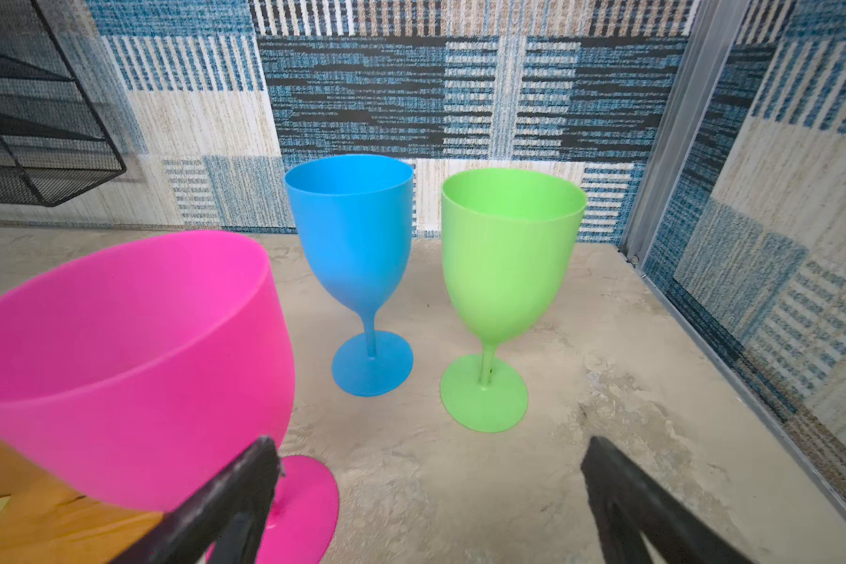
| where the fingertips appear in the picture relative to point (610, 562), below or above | Above. |
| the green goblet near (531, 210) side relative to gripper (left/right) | Right. |
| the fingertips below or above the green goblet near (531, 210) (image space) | Below. |
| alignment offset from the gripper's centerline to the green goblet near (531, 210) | Right 7.2 cm, up 2.8 cm. |
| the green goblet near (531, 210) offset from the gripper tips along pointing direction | 15.5 cm. |
